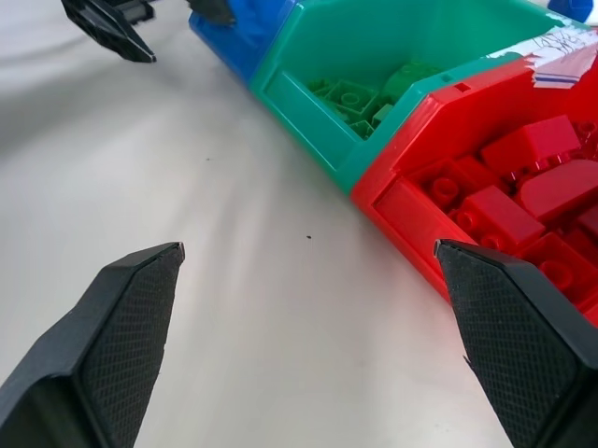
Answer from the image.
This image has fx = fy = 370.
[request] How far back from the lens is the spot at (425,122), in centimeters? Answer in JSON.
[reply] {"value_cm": 18.5}
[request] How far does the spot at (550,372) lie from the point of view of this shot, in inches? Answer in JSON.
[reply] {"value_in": 2.4}
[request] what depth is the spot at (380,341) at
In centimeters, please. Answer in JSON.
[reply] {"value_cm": 18.5}
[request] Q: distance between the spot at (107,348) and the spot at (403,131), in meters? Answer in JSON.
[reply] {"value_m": 0.173}
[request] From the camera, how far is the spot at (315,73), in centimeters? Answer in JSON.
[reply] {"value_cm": 27.7}
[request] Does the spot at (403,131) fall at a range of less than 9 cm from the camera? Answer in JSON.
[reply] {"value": false}
